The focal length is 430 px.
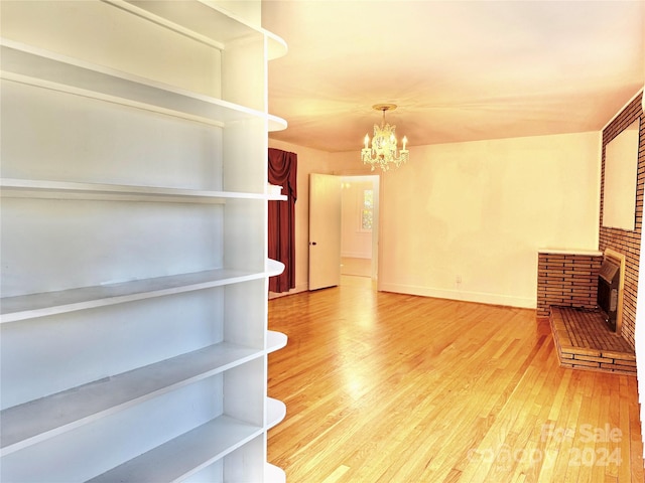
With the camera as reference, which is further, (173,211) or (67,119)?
(173,211)

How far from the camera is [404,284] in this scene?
284 inches

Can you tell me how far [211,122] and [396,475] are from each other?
1.98m

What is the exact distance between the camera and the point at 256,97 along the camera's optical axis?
6.23ft

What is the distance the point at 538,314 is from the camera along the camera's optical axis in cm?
571

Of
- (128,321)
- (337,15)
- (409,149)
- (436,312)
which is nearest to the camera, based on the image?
(128,321)

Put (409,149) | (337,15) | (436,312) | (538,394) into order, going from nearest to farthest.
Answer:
(337,15) → (538,394) → (436,312) → (409,149)

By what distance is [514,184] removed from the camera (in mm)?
6176

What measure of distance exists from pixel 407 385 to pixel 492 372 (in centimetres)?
83

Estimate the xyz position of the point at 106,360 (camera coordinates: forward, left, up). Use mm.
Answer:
(1606, 799, -441)

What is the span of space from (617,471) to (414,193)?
16.9 ft

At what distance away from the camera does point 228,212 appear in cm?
204

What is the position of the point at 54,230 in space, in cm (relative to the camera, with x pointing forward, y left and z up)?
(146, 90, 4)

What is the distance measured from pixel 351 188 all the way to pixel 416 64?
29.1 ft

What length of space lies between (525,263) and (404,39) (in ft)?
14.7

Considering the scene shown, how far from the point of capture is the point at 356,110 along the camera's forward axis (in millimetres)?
4566

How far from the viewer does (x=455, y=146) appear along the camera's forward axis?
6590 mm

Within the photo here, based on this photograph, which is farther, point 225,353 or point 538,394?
point 538,394

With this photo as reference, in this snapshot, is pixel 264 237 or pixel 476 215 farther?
pixel 476 215

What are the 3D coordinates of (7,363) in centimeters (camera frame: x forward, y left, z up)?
(134, 97, -38)

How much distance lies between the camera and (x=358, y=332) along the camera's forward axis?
4855mm

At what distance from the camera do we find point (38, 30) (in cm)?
139

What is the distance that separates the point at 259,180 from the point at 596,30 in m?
2.25
